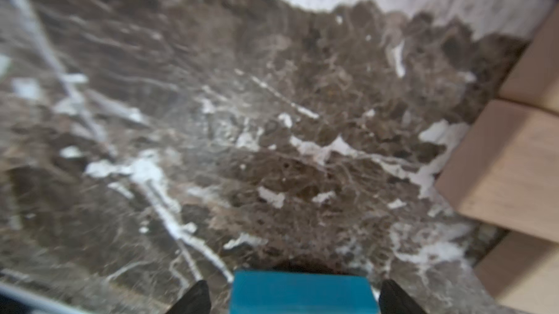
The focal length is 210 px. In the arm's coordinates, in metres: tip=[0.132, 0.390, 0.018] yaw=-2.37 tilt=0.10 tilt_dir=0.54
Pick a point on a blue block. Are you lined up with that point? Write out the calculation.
Blue block: at (298, 309)
Where the gripper would land: (295, 293)
Error right in the picture ≈ 0.002 m
Error up in the picture ≈ 0.005 m, ignoring height (the point only appears below the landing spot because of the viewpoint)
Picture right, in the arm's axes = (cos(yaw), sin(yaw)) = (cos(-2.37), sin(-2.37)) = (-0.717, -0.697)
Picture up, in the arm's axes = (-sin(yaw), cos(yaw)) = (0.697, -0.717)
Move = error right × picture right + error up × picture up = 0.002 × (-0.717, -0.697) + 0.005 × (0.697, -0.717) = (0.002, -0.005) m
New position = tip + move = (0.132, 0.390) + (0.002, -0.005) = (0.134, 0.385) m
Length of the move = √(0.002² + (-0.005)²) = 0.005 m
Lined up (within 0.02 m)? 0.005 < 0.02, so yes
